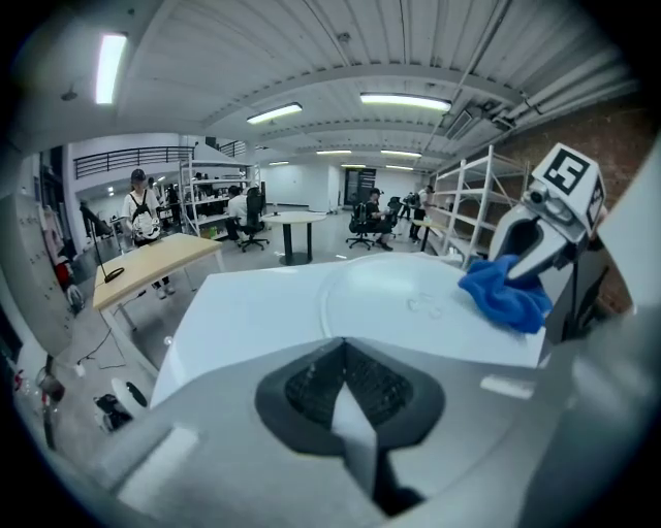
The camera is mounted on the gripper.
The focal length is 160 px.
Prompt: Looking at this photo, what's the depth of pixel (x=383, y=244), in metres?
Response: That's 3.184 m.

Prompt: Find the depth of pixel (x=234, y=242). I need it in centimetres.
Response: 297.7 cm.

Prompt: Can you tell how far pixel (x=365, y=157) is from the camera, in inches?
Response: 181.4 in from the camera.

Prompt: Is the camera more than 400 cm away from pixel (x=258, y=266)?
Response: Nope.

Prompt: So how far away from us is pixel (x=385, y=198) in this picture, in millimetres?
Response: 5067 mm from the camera.

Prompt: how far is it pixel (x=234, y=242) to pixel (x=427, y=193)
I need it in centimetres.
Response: About 467.2 cm, straight-line.

